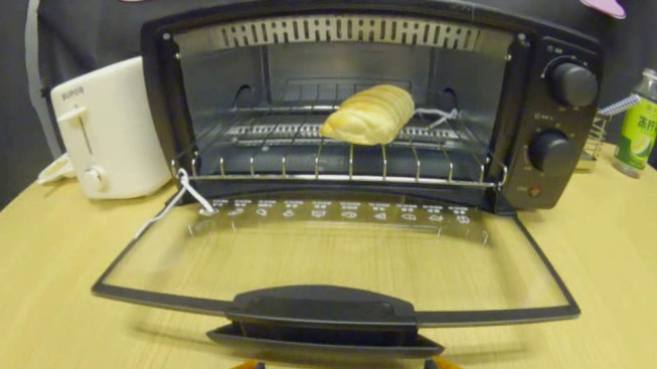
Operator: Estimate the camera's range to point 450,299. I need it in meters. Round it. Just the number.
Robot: 0.17
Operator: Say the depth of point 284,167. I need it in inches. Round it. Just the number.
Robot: 10
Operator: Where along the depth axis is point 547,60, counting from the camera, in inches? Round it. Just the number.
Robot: 7
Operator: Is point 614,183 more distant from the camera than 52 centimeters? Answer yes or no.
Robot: no
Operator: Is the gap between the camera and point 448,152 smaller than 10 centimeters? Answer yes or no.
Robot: no
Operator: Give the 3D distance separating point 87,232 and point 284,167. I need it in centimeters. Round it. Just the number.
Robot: 22
